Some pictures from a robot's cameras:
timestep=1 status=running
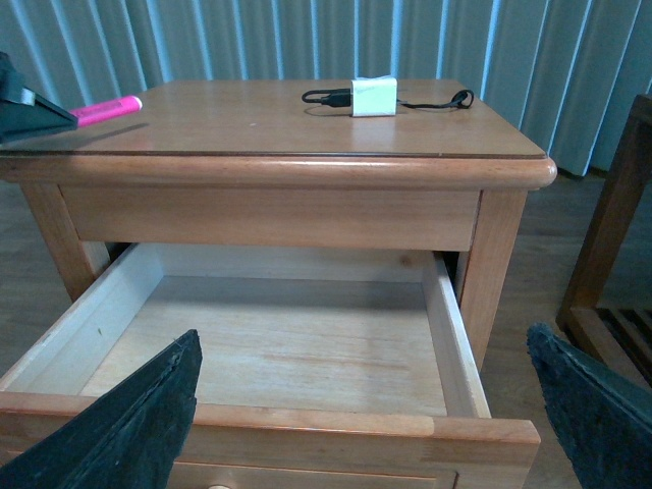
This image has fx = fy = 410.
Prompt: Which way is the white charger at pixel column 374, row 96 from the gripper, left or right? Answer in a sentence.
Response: To line up with the white charger at pixel column 374, row 96, the gripper must shift right.

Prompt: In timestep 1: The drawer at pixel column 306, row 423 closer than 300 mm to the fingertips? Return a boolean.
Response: True

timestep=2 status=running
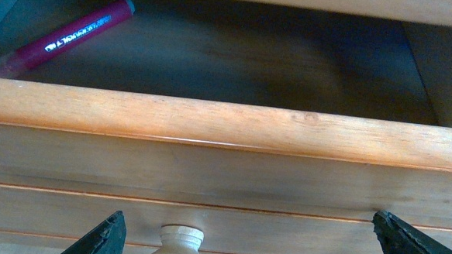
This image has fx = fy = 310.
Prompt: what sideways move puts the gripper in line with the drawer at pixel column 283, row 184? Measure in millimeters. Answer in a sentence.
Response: Laterally, the drawer at pixel column 283, row 184 lies away from the gripper tips by 9 mm to the right.

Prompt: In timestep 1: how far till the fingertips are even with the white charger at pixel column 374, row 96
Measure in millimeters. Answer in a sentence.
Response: Looking down the gripper's axis, the fingertips are behind the white charger at pixel column 374, row 96 by 387 mm.

